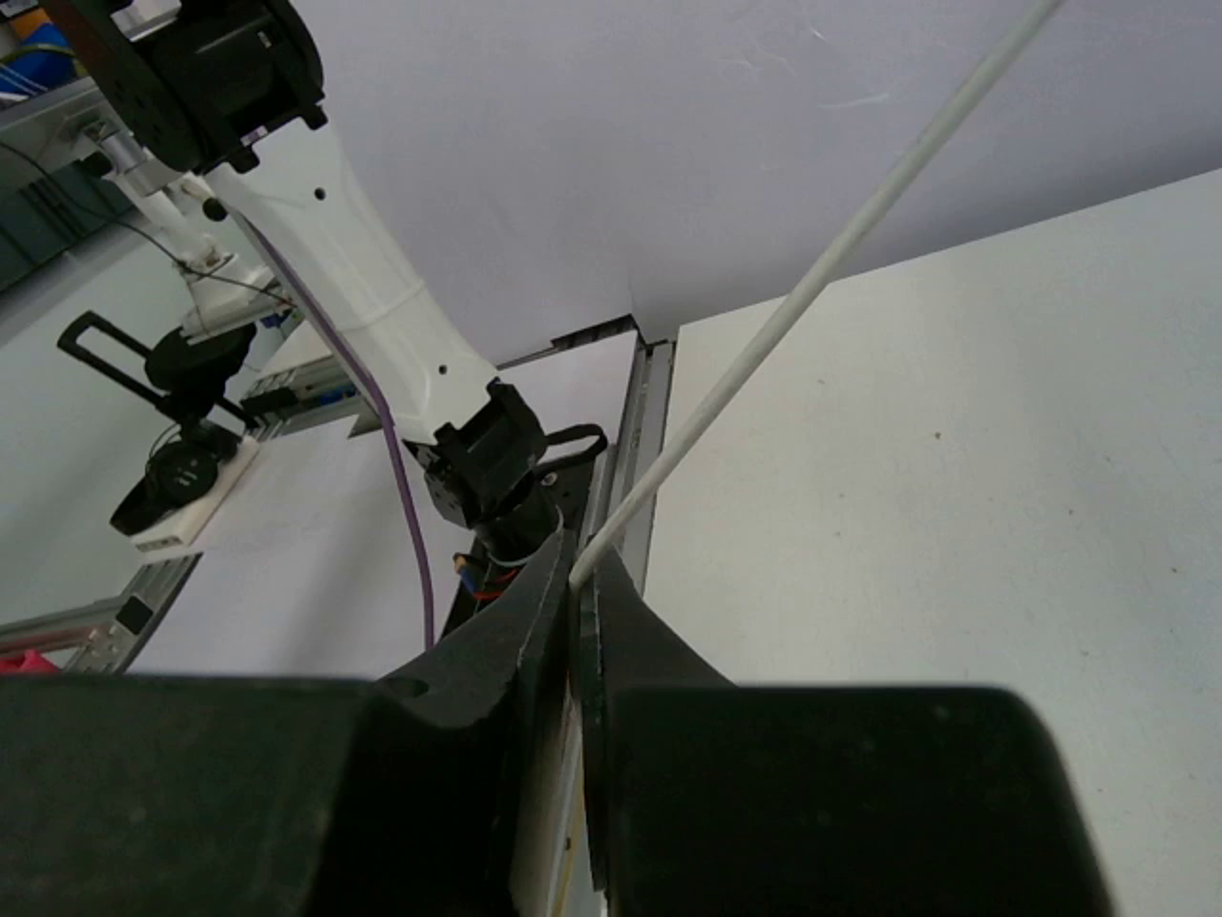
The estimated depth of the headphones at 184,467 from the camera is 848 millimetres.
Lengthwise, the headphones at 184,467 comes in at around 147 millimetres.
